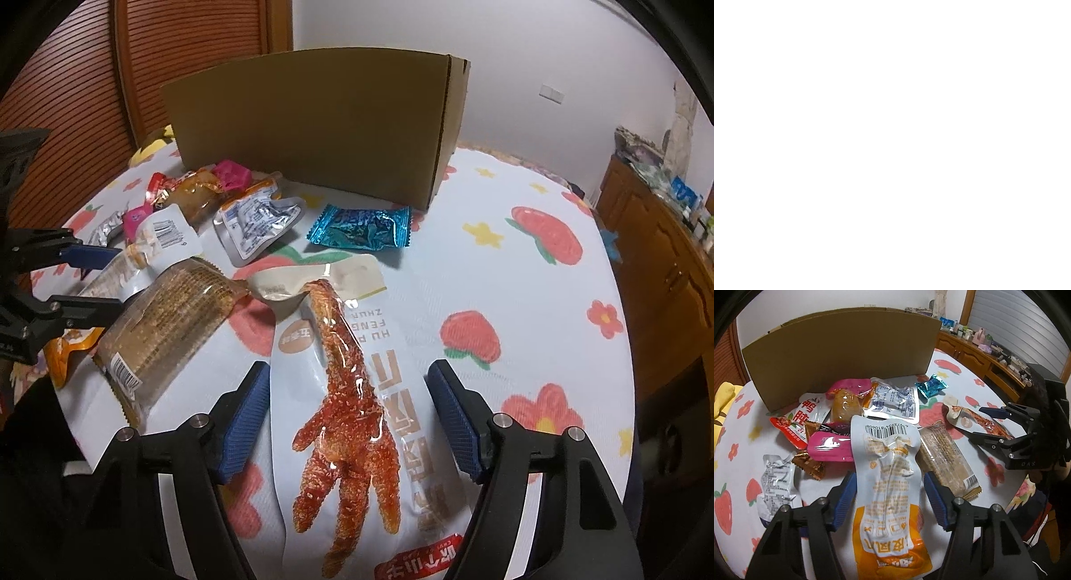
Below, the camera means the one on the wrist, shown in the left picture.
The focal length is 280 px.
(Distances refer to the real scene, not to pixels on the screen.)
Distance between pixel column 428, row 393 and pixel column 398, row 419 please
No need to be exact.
0.02 m
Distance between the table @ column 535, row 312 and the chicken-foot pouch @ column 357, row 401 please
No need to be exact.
0.12 m
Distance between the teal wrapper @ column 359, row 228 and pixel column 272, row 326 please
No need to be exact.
0.08 m
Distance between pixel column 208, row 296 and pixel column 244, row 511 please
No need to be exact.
0.11 m
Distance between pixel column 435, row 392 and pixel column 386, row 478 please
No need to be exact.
0.04 m
